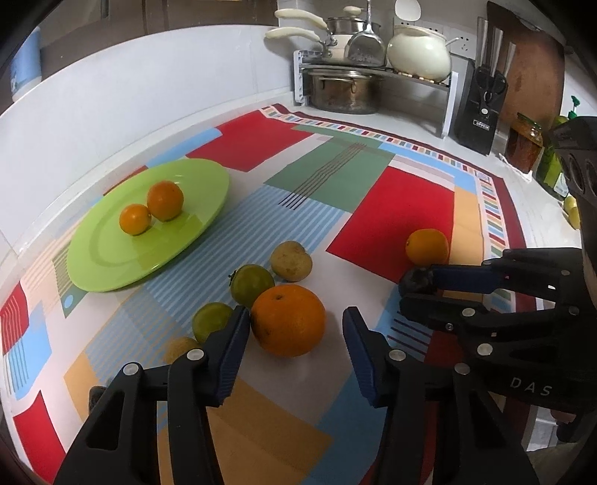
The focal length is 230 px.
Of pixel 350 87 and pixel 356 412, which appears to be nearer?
pixel 356 412

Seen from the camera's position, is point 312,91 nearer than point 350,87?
No

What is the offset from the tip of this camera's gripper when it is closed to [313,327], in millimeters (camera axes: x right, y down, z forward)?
(9, 2, -22)

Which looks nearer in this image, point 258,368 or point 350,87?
point 258,368

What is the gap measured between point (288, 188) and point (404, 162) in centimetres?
18.6

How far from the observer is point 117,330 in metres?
0.132

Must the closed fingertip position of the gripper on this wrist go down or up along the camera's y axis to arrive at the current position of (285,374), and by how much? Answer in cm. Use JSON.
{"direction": "down", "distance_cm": 3.5}

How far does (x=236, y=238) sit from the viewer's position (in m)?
0.194

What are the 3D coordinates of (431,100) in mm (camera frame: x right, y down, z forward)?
(399, -448, 473)

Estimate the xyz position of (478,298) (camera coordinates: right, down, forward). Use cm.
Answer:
(14.7, 3.7, 13.9)

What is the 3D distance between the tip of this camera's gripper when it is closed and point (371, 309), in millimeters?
52

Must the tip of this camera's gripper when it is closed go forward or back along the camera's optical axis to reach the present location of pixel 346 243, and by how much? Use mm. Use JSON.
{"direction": "forward", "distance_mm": 54}

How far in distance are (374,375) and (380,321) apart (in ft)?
0.248

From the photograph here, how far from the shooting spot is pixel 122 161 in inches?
10.42

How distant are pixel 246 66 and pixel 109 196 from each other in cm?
38.9

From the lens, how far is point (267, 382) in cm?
11.5

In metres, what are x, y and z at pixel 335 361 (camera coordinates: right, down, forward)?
(0.023, 0.063, 0.122)

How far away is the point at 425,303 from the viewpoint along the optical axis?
11.2cm

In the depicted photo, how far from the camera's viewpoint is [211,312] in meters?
0.121

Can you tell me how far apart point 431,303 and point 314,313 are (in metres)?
0.066

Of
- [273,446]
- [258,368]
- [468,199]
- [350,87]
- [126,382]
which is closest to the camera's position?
[126,382]

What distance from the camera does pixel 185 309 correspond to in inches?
5.82

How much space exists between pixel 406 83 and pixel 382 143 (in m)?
0.393

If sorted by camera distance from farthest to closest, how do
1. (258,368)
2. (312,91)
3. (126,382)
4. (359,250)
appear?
1. (312,91)
2. (359,250)
3. (258,368)
4. (126,382)

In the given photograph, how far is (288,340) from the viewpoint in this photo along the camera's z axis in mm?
105

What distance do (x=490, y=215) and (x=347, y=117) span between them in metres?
0.386

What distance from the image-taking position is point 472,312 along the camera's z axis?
0.273 feet
